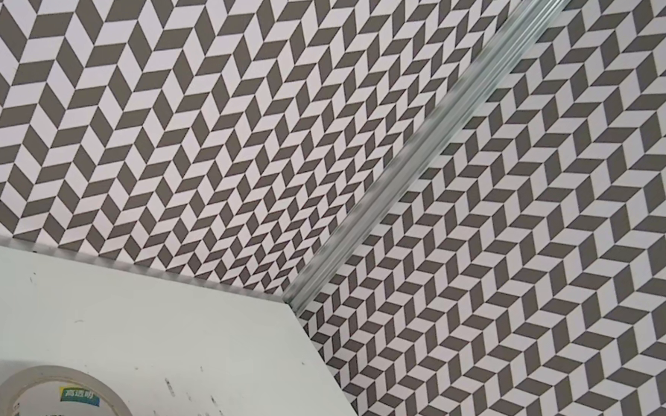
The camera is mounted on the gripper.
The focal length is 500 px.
> How far is point (x=86, y=154) located from point (x=590, y=343) (centimeters)?
58.5
> How much further from the lens than point (x=86, y=154) is point (x=311, y=205) (centimeters)?
24.6
> If I'm looking through this camera, how far away is point (x=590, y=343) (centimeters)?
62.5
> How far is point (x=506, y=268) from me, looking through this camera (centimeters)?
68.9
> If you measured straight from point (x=311, y=205) to point (x=644, y=42) with a ruler, what would you get (centimeters)?
39.2
> I need to know if point (x=644, y=42) is closer than 27 centimeters to the camera.
No
> What depth does the camera see point (x=416, y=295) at (centimeters)?
74.3
> So how far away from us is point (x=444, y=141) in this picture (centimeters)?
75.9
